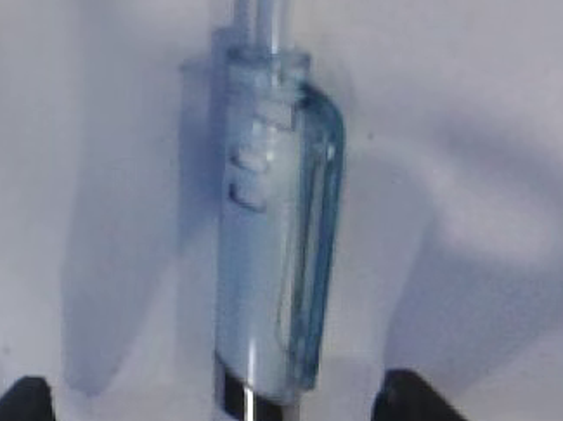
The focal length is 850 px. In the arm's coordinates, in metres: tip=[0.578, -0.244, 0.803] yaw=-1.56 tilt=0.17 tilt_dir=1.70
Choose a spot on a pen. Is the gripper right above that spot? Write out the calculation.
Pen: pixel (283, 158)
Going straight down, the gripper lands at: (209, 389)
Error right in the image ≈ 0.009 m
Error up in the image ≈ 0.036 m
Image right, in the arm's axes = (cos(yaw), sin(yaw)) = (cos(-1.56), sin(-1.56)) = (0.011, -1.000)
Image up, in the arm's axes = (-sin(yaw), cos(yaw)) = (1.000, 0.011)
Move = error right × image right + error up × image up = 0.009 × (0.011, -1.000) + 0.036 × (1.000, 0.011) = (0.036, -0.009) m
Goal = tip + move = (0.578, -0.244) + (0.036, -0.009) = (0.614, -0.253) m
Length of the move = √(0.036² + (-0.009)²) = 0.037 m
Lined up (within 0.02 m)? 0.037 ≥ 0.02, so no
